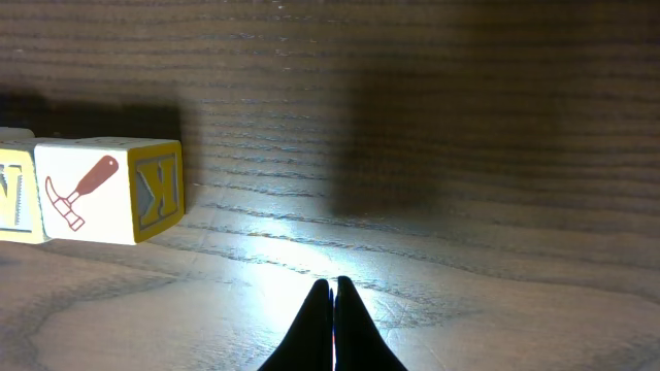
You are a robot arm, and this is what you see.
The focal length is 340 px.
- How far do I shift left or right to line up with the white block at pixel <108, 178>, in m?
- left: 0.064 metres
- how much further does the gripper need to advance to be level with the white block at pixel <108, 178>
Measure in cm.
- about 1.7 centimetres
